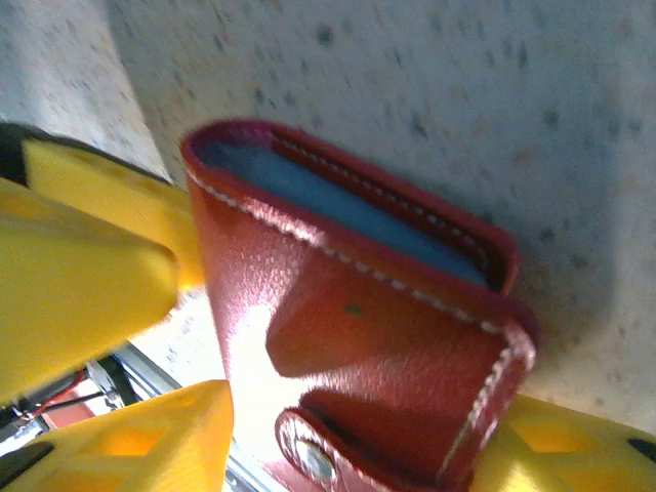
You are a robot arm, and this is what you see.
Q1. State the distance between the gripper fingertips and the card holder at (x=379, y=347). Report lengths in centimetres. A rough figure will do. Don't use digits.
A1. Three centimetres.

